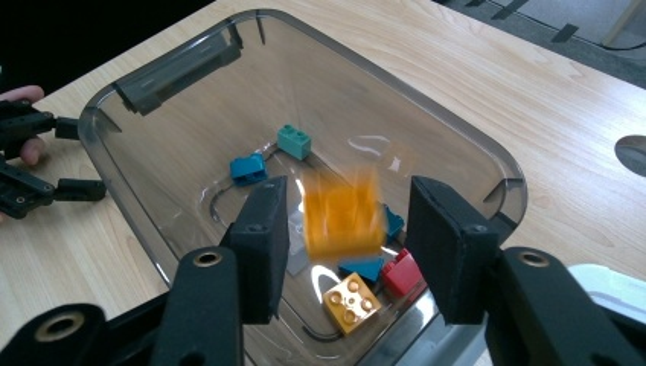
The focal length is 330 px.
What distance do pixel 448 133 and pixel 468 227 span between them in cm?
12.3

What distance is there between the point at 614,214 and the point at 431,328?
23.5 cm

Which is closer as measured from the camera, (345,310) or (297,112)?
(345,310)

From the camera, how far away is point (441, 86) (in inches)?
14.50

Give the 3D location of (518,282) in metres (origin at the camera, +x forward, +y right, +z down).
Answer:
(0.062, 0.037, 0.019)

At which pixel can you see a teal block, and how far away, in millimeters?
[294,141], 317 millimeters

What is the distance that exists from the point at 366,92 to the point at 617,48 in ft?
5.156

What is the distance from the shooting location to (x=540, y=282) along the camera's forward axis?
61mm

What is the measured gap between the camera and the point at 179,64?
0.240 m

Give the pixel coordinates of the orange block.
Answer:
[343, 214]

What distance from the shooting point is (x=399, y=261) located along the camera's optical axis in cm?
23.4

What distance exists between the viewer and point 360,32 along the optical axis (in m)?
0.431

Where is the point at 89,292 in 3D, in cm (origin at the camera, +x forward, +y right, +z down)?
(28.1, -19.9, 9.4)

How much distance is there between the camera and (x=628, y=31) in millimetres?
1292

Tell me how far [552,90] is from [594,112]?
0.146ft

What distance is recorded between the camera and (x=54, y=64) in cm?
63.3

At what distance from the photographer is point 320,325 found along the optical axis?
0.250 metres

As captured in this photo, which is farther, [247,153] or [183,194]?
[247,153]

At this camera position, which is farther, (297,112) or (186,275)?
(297,112)

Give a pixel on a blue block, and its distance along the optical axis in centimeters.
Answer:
(247, 170), 30.8 centimeters
